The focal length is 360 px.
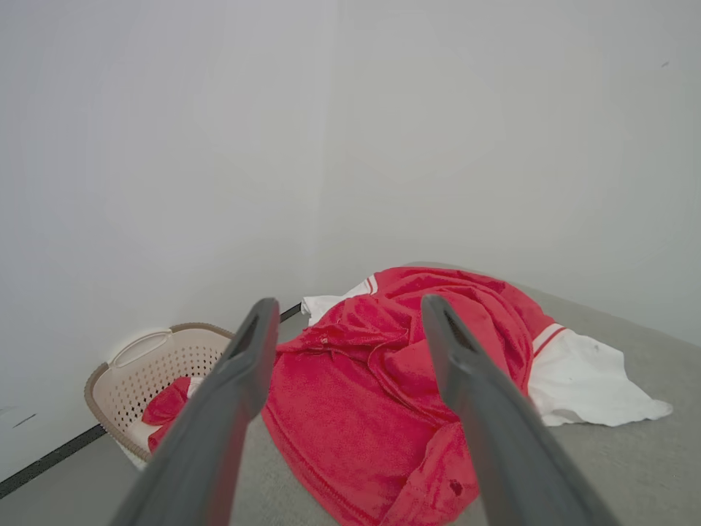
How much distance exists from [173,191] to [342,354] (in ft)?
1.335

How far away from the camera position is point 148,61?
46.1 cm

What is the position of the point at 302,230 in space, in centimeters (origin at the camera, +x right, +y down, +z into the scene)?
(-12.0, -8.1, 88.3)

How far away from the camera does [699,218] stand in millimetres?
515

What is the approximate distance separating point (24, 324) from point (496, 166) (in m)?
0.751

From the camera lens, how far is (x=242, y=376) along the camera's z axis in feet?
0.262

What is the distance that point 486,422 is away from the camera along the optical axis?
0.067 meters

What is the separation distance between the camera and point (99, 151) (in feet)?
1.496

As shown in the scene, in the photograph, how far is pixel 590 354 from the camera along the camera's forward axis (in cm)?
34.5

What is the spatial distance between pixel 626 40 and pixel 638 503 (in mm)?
572

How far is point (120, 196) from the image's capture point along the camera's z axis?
19.55 inches

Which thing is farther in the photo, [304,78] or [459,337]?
[304,78]

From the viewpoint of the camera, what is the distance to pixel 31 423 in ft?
1.675

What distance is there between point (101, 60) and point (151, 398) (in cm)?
54.9

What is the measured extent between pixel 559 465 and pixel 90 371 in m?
0.681

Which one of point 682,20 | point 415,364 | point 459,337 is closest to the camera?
point 459,337

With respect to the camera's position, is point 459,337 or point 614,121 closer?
point 459,337

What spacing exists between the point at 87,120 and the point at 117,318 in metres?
0.298

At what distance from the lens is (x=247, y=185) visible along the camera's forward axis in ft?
2.239

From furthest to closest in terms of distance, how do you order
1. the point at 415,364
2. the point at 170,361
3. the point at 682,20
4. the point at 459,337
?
the point at 170,361, the point at 682,20, the point at 415,364, the point at 459,337

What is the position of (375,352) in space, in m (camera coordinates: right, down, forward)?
(0.021, 0.078, 0.314)

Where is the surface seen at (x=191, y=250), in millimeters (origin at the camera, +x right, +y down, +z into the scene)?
(-282, -22, 633)
